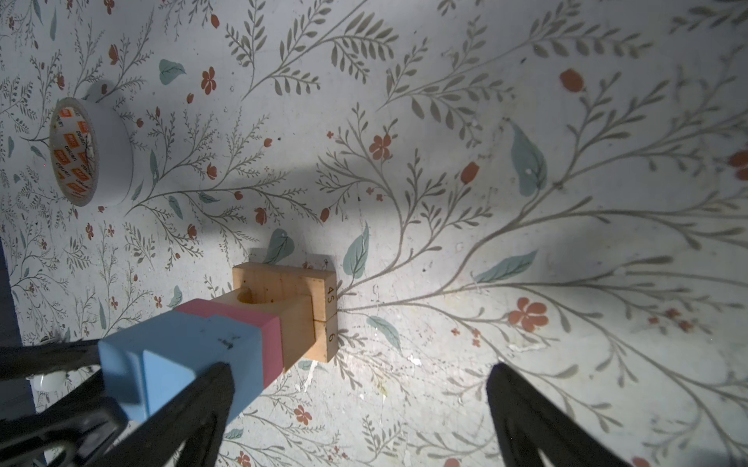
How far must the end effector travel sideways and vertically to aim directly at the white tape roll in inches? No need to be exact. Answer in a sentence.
Go 11in left and 1in up.
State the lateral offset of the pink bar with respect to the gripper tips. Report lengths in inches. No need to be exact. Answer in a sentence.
That's 3in left.
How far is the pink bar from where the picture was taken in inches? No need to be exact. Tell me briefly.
Around 5in.
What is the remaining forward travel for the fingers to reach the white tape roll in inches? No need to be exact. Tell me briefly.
8in along the approach axis.
